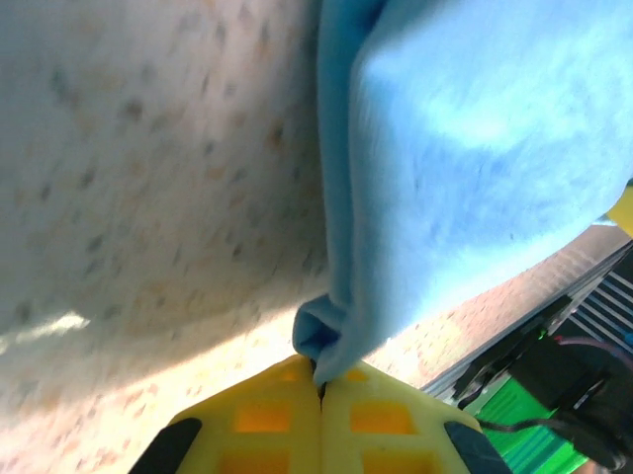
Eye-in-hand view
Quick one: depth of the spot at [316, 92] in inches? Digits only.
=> 2.5
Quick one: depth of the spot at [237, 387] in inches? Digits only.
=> 2.9
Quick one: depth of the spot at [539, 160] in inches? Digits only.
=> 3.7
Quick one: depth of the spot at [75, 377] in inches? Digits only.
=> 2.8
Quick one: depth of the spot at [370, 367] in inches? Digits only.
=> 3.2
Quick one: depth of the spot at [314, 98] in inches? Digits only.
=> 2.5
